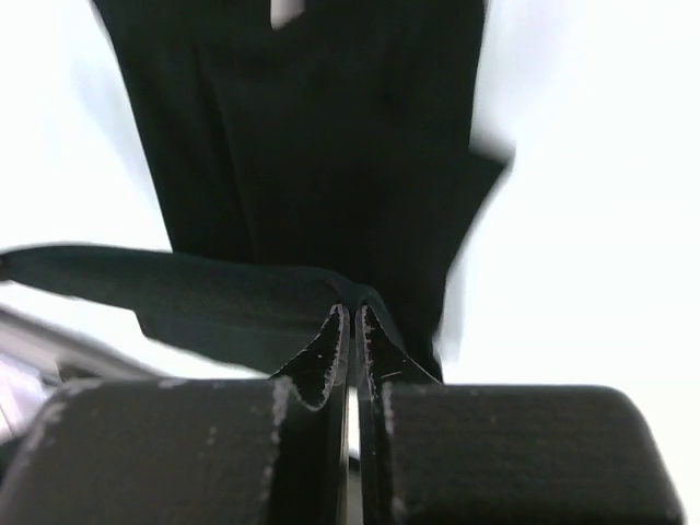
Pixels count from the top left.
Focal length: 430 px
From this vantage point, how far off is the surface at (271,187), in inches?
Around 12.2in
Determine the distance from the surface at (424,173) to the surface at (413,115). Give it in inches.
Around 1.4in
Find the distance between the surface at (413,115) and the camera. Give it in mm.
Around 251mm
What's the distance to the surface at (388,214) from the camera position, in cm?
Around 28.5cm
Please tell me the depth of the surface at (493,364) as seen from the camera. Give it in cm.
Around 30.5cm
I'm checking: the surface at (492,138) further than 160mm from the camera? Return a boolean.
True
